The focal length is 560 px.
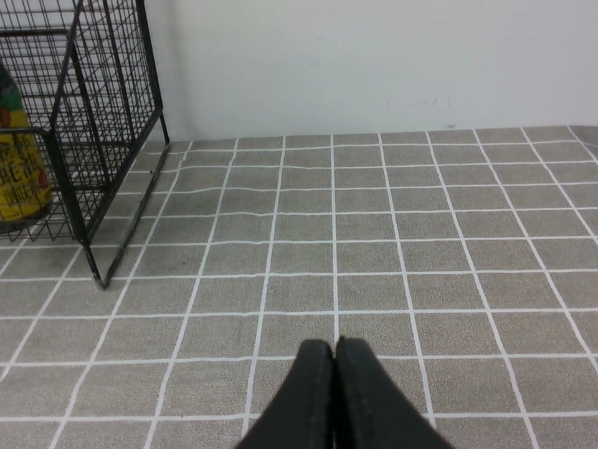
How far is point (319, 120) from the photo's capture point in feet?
1.911

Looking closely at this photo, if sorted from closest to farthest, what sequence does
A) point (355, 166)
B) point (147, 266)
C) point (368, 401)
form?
point (368, 401) → point (147, 266) → point (355, 166)

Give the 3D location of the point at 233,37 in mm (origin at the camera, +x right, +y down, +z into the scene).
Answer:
(-61, -175, 536)

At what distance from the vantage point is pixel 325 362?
101 mm

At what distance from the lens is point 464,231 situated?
1.422 feet

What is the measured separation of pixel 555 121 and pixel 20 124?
487mm

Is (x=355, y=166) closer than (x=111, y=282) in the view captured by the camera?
No

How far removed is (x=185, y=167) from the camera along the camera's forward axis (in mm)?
548

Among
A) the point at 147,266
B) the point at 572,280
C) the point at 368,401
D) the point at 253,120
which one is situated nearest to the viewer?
the point at 368,401

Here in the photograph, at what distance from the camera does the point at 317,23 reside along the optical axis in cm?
52.5

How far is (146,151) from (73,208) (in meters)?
0.223

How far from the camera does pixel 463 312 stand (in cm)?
35.8

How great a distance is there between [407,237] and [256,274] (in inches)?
4.67

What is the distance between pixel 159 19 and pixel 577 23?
38.5 centimetres

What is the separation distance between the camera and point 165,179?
1.733 ft

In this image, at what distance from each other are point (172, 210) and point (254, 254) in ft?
0.330

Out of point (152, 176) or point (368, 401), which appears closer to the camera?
point (368, 401)

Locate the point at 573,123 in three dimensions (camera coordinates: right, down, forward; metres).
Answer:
(0.281, -0.104, 0.576)

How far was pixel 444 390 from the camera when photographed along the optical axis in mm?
307

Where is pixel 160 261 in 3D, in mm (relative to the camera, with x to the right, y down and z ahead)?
(-103, 28, 422)

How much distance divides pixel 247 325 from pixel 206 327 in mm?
26

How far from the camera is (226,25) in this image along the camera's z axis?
53.0cm

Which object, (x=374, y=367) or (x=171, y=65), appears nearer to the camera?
(x=374, y=367)
